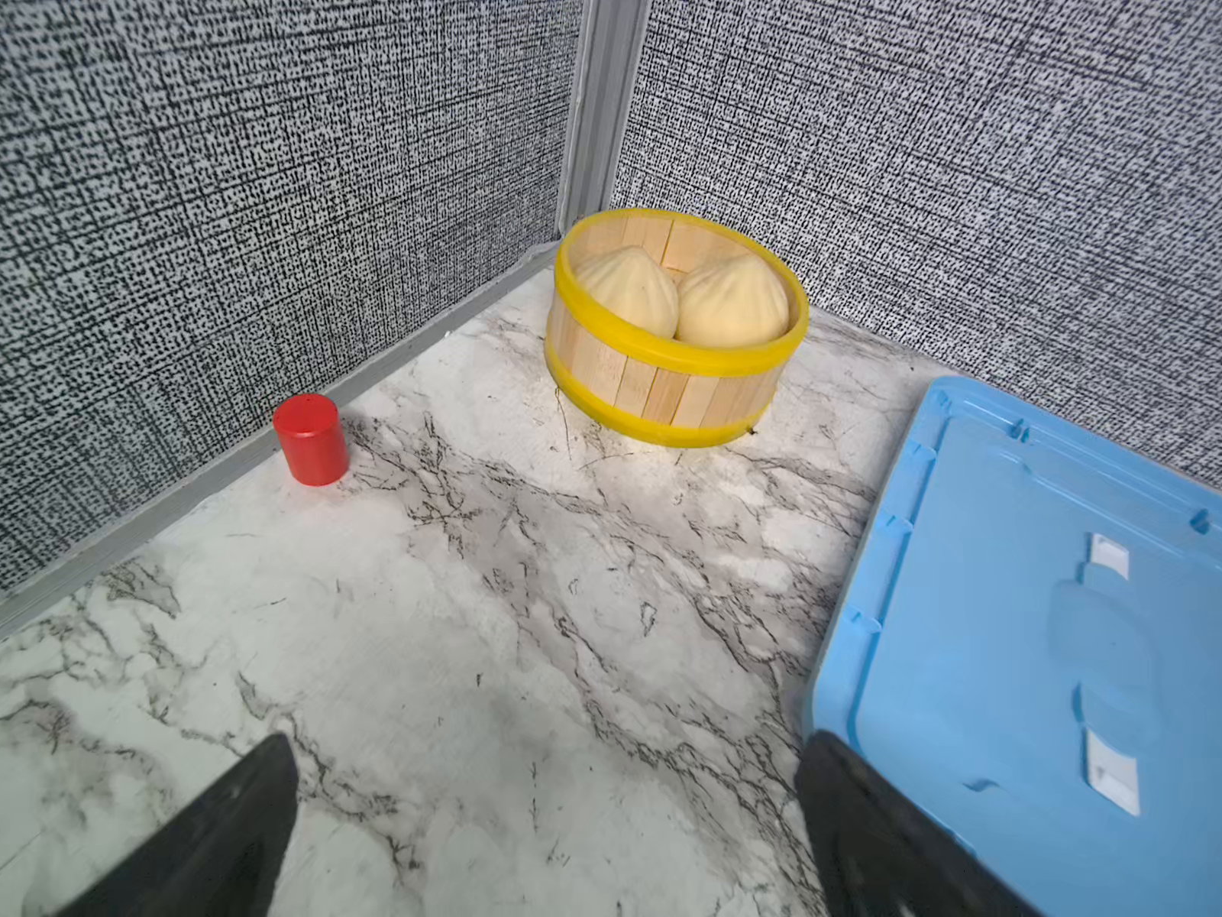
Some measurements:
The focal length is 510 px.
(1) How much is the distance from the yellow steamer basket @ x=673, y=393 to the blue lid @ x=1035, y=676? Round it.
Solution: 22 centimeters.
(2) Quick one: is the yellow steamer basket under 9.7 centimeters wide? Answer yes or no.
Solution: No.
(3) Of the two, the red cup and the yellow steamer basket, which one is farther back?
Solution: The yellow steamer basket.
